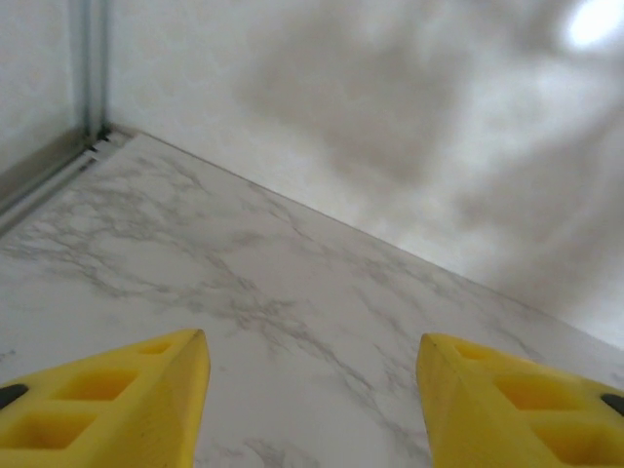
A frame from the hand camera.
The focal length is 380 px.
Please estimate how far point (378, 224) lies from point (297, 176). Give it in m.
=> Estimated: 0.139 meters.
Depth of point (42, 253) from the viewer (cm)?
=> Estimated at 37.4 centimeters.
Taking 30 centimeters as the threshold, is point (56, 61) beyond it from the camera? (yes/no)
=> yes
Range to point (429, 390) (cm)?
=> 8.7 centimeters, roughly.
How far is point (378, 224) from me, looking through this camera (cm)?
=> I'd estimate 56.8 centimeters.
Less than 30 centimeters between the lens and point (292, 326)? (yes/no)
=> no
